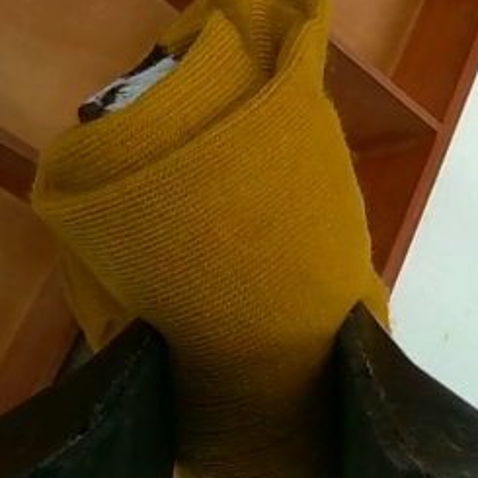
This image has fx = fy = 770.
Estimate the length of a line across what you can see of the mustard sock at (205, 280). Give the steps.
Physical size ≈ 5.5 cm
Endpoints: (70, 308), (369, 248)
Size in pixels = √((369 − 70)² + (308 − 248)²) = 305 px
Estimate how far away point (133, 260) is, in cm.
11.0
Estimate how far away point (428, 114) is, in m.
0.270
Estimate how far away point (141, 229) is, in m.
0.107
